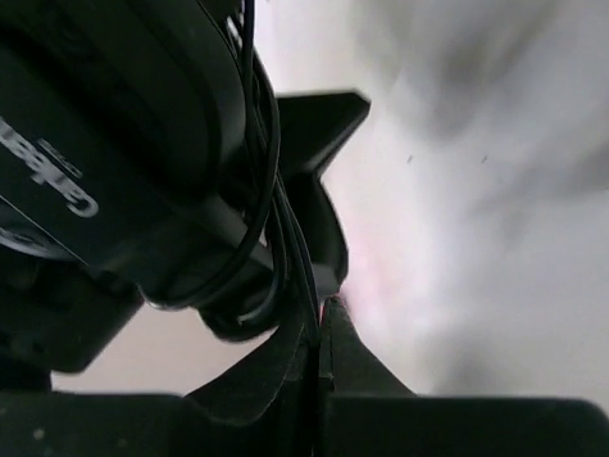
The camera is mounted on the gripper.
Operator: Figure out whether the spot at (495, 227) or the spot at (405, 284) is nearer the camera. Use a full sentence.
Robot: For the spot at (405, 284) versus the spot at (495, 227), closer to the camera is the spot at (495, 227).
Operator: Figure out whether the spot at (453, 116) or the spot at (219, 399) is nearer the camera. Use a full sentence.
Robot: For the spot at (219, 399) versus the spot at (453, 116), closer to the camera is the spot at (219, 399).
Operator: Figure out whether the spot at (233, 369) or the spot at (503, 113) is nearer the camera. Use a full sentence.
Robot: For the spot at (503, 113) versus the spot at (233, 369), closer to the camera is the spot at (233, 369).
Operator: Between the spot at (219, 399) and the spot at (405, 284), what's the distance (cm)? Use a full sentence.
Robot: distance from the spot at (219, 399) to the spot at (405, 284) is roughly 37.0cm
